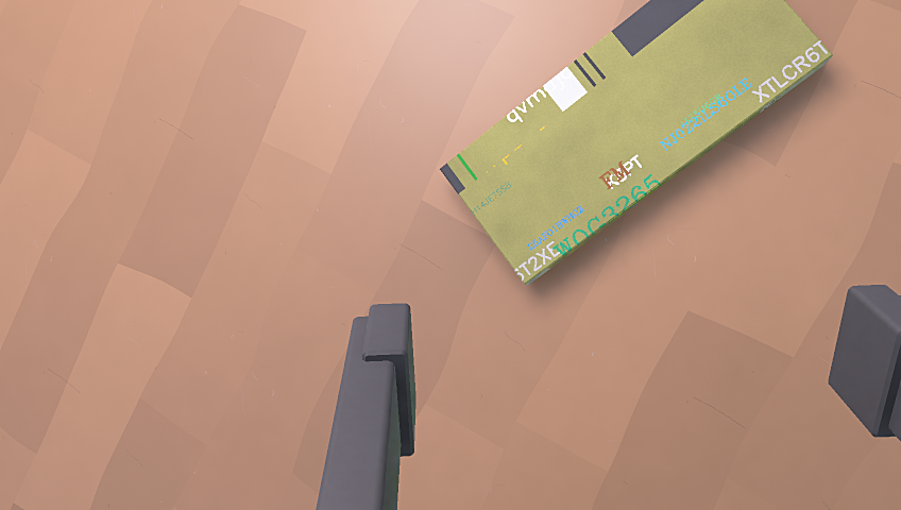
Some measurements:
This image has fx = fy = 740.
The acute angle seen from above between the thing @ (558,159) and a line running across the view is 37 degrees.
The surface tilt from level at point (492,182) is 0 degrees.
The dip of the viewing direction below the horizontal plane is 76 degrees.
